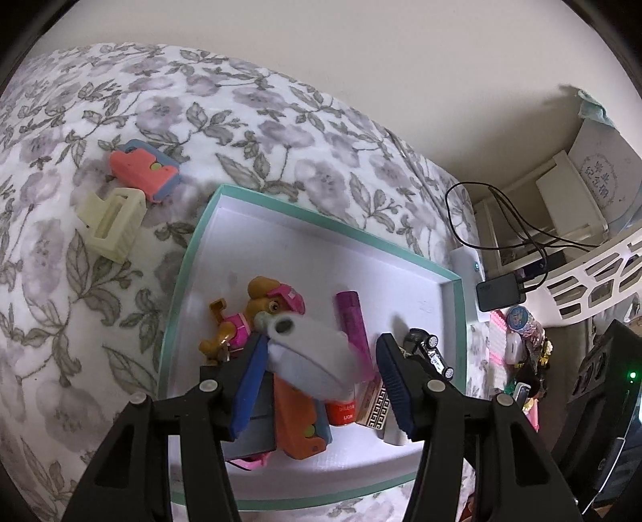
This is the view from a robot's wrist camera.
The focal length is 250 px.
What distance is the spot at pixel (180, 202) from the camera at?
17.7 centimeters
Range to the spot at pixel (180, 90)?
20.5 centimeters
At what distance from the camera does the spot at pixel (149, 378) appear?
13.1 centimeters
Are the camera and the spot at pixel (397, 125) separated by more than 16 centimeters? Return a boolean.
True
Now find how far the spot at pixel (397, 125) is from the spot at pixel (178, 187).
39.0 centimeters
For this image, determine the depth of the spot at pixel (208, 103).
21.9 centimeters
